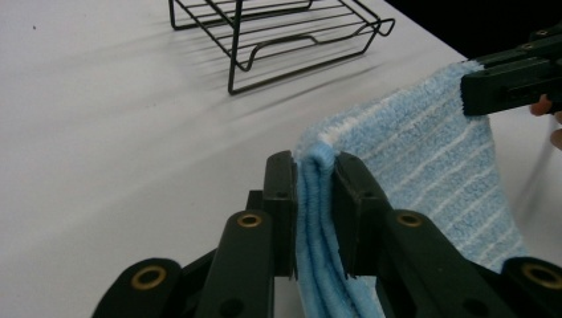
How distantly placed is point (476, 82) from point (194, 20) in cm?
25.6

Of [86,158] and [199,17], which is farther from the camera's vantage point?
[199,17]

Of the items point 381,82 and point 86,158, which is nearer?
point 86,158

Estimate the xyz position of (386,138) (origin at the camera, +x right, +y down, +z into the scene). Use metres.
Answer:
(0.046, -0.009, 0.125)

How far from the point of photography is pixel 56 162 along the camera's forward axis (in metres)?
0.180

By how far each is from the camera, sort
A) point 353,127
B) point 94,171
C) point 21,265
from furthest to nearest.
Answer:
1. point 94,171
2. point 21,265
3. point 353,127

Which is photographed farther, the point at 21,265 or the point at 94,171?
the point at 94,171

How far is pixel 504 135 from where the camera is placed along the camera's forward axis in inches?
12.55

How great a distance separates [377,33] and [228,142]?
0.295 m

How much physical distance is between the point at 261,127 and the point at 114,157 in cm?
11.0

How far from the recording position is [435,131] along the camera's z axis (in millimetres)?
143

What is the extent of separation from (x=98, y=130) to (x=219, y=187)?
9.5cm

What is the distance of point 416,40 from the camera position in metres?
0.416

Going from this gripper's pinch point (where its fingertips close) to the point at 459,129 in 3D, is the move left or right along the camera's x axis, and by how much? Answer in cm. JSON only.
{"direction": "right", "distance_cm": 8.5}

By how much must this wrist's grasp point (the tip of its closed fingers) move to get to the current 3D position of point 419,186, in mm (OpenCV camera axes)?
(57, 5, 24)

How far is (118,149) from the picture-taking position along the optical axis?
0.644ft

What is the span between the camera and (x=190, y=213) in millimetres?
181

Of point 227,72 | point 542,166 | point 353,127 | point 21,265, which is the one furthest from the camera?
point 542,166

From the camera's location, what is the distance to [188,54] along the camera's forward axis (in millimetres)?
273

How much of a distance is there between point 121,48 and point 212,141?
0.130 metres

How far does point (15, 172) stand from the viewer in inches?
6.71

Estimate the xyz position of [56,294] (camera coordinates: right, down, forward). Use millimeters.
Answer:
(-111, 67, 140)

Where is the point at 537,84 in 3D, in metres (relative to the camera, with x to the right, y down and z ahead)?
(0.132, -0.039, 0.148)

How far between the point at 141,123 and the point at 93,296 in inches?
4.66

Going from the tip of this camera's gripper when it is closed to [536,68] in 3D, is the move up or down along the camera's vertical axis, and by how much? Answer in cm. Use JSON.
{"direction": "up", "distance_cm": 5.4}

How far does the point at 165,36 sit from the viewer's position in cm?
28.1

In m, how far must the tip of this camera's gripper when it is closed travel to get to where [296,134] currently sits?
0.134
